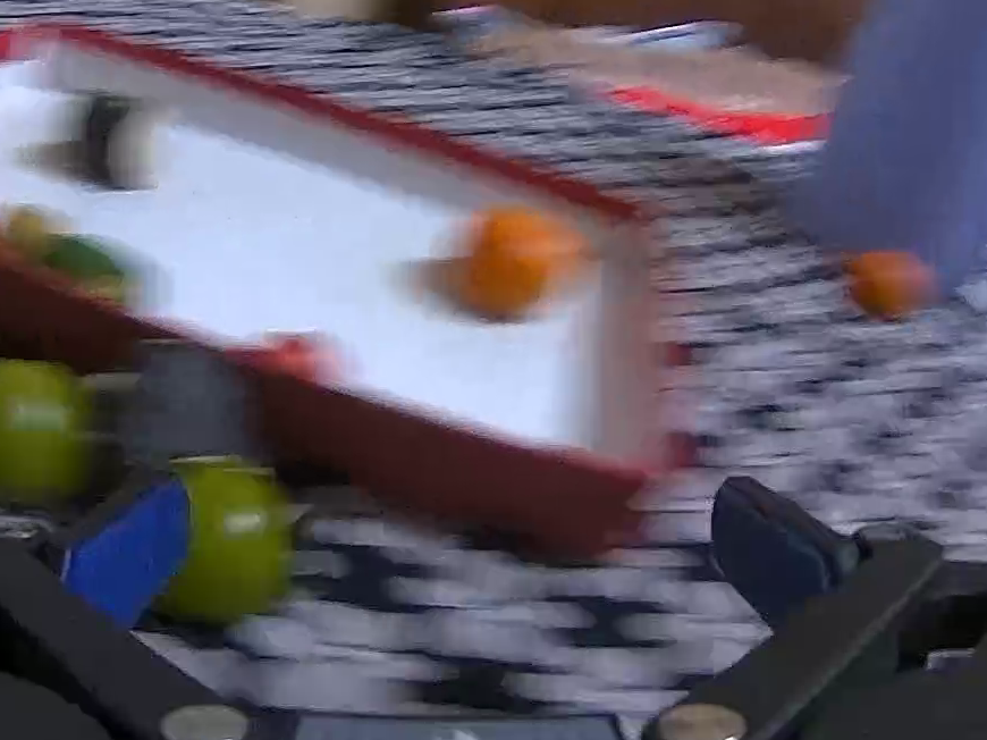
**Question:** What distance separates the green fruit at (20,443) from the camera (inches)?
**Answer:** 7

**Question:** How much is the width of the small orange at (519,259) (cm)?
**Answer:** 4

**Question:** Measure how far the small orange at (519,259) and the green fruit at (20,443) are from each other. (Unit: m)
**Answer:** 0.18

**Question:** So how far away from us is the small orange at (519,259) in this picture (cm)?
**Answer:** 30

